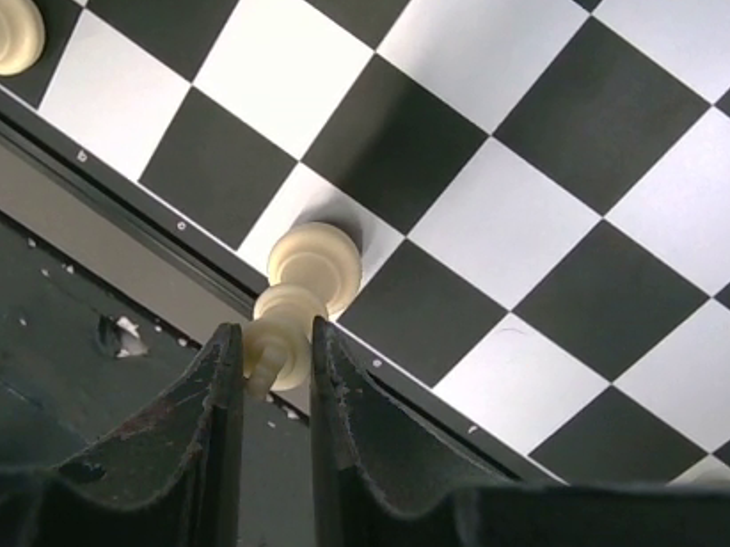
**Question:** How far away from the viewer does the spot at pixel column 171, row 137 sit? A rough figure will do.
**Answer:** 189 millimeters

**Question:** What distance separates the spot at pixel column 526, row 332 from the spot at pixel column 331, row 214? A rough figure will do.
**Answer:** 63 millimeters

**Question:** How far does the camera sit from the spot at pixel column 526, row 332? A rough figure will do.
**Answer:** 198 millimeters

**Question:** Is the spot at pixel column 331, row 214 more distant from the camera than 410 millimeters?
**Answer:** no

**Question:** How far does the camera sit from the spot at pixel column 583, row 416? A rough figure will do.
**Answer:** 208 millimeters

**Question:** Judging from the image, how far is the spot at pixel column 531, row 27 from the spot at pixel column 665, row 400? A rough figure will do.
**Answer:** 109 millimeters

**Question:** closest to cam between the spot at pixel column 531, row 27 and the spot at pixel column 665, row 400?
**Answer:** the spot at pixel column 531, row 27

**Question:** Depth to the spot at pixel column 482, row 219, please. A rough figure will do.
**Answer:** 185 millimeters

